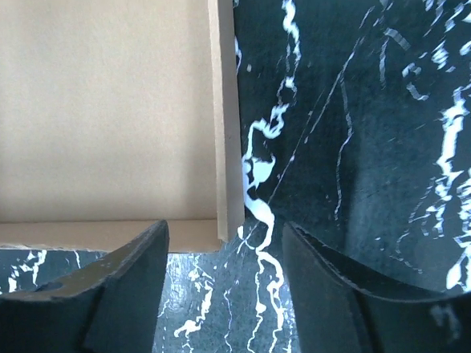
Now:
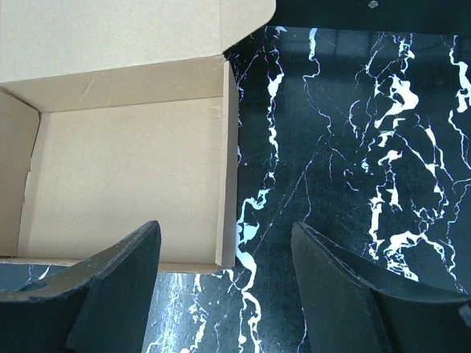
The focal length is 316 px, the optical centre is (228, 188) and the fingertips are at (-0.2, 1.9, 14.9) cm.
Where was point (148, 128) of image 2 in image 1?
[94, 21]
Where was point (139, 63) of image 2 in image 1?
out of view
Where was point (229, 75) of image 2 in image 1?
out of view
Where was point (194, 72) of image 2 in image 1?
out of view
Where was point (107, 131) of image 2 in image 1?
[32, 32]
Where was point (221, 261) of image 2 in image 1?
[226, 233]
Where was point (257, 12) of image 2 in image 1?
out of view
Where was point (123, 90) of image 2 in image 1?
out of view
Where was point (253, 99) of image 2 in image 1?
out of view
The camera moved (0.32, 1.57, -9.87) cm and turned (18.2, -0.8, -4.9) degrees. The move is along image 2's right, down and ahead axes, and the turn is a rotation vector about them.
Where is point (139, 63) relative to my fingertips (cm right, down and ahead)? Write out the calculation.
Match in image 1: out of view, so can't triangulate
Estimated depth ≈ 30.1 cm
Right of the camera ≈ -8.6 cm
Down from the camera ≈ -12.0 cm
Offset = (right, down, depth) - fingertips = (-8.6, -12.0, 30.1) - (-0.2, 1.9, 14.9) = (-8.4, -13.9, 15.2) cm
Would the fingertips close on that exact spot? no
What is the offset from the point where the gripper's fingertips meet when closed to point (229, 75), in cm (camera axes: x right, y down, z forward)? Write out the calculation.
Match in image 1: out of view, so can't triangulate
Estimated depth ≈ 27.9 cm
Right of the camera ≈ 0.0 cm
Down from the camera ≈ -10.1 cm
Offset = (right, down, depth) - fingertips = (0.0, -10.1, 27.9) - (-0.2, 1.9, 14.9) = (0.2, -12.0, 13.0) cm
Would the fingertips close on that exact spot? no
